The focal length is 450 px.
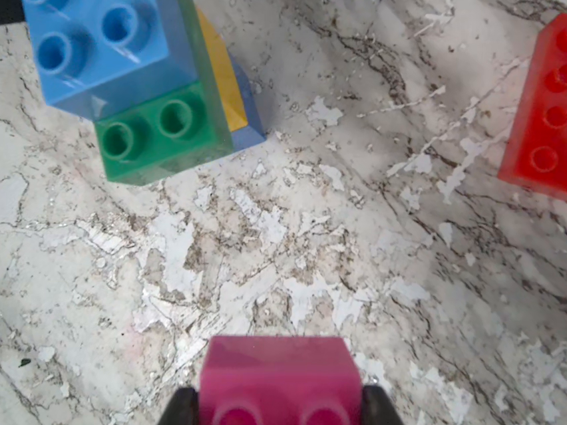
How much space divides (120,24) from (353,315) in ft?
0.49

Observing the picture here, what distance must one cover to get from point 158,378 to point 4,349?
8.2 centimetres

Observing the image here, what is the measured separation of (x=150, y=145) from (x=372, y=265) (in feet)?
0.40

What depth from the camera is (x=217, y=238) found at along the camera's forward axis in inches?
8.30

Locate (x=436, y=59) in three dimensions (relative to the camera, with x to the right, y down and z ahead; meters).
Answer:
(0.069, -0.065, 0.199)

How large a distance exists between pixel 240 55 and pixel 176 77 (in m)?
0.11

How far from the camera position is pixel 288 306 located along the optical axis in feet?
0.68

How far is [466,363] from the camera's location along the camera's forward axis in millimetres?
197

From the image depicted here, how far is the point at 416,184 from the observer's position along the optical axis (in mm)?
200

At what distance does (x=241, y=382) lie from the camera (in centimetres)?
8.4

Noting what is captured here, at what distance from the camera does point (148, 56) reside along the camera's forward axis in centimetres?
9.5

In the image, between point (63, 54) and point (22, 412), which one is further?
point (22, 412)

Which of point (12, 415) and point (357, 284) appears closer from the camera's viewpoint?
point (357, 284)

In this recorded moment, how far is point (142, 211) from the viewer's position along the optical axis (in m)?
0.22

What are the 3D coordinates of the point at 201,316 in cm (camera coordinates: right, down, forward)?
(-3.8, 4.4, 21.2)

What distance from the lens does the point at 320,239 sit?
0.672 feet

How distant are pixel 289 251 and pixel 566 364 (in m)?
0.12

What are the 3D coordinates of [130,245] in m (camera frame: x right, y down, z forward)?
(-0.074, 0.014, 0.217)

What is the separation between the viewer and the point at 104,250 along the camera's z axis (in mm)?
218

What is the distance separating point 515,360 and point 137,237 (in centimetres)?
17.3

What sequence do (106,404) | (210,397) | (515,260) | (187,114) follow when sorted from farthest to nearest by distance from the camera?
(106,404)
(515,260)
(187,114)
(210,397)

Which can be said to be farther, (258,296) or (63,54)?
(258,296)

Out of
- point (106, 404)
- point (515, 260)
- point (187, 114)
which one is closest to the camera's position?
point (187, 114)
